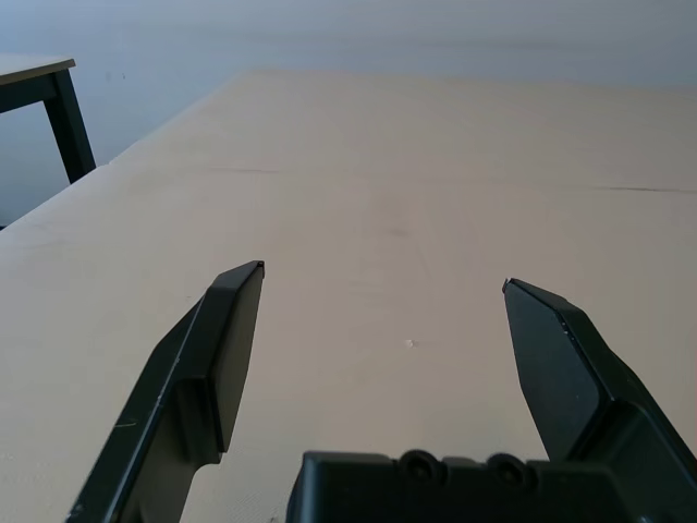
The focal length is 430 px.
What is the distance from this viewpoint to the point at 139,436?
6.7cm

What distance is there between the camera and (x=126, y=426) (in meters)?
0.07

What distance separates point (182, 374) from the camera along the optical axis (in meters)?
0.08

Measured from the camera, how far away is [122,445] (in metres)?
0.07

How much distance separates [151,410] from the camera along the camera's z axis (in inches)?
2.80

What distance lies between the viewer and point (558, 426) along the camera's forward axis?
0.09 meters

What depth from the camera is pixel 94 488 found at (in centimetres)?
5.9
